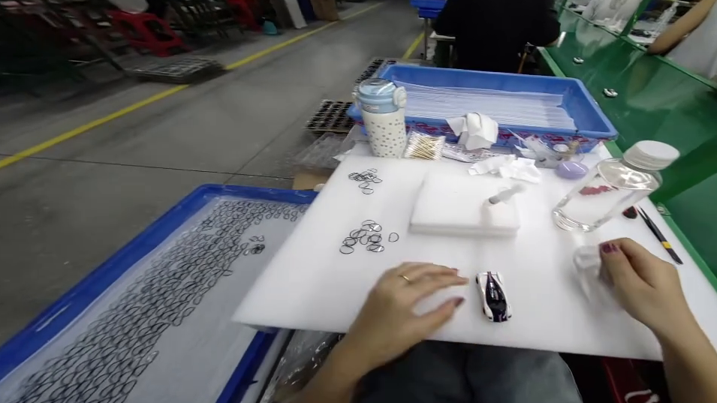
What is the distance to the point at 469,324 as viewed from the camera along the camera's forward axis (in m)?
0.236

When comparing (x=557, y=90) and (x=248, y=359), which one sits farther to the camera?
(x=557, y=90)

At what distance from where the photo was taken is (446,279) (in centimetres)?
22.6

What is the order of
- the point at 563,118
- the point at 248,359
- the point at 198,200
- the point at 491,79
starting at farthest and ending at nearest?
the point at 198,200 → the point at 491,79 → the point at 563,118 → the point at 248,359

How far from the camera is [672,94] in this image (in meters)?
0.890

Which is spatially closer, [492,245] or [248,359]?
[492,245]

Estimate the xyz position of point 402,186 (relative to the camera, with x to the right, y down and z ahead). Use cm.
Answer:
(7.8, -3.5, 42.3)

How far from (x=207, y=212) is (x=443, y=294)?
2.414 ft

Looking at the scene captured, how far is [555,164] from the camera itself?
1.283ft

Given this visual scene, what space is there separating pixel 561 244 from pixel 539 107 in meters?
0.555

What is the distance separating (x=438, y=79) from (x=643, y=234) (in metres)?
0.714

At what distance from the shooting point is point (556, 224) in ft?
0.962

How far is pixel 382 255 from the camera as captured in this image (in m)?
0.329

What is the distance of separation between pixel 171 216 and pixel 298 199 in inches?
11.16

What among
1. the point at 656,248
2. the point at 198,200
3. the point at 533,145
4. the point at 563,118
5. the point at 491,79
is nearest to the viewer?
the point at 656,248

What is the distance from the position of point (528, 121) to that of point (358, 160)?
1.508ft

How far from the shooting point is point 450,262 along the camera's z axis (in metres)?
0.293

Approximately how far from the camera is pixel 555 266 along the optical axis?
25.0 cm

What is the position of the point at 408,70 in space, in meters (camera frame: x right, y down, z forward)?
(0.143, -0.503, 0.688)

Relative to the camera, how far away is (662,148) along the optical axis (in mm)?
154

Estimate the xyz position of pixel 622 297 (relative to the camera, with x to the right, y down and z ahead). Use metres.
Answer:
(0.250, 0.126, 0.163)

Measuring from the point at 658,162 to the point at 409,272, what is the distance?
288 mm

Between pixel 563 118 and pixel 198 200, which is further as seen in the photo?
pixel 198 200
